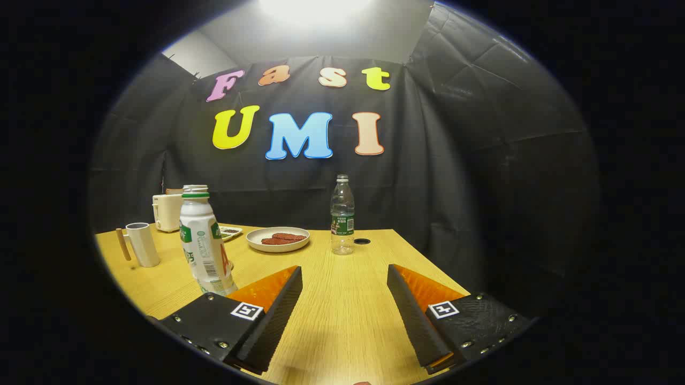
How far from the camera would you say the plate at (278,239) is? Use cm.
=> 50.6 centimeters
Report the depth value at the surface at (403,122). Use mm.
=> 901 millimeters
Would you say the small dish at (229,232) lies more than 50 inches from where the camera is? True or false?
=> false
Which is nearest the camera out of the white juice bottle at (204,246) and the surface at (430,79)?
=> the white juice bottle at (204,246)
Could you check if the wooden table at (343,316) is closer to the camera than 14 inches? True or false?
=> true
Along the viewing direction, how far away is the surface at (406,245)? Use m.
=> 0.504 meters
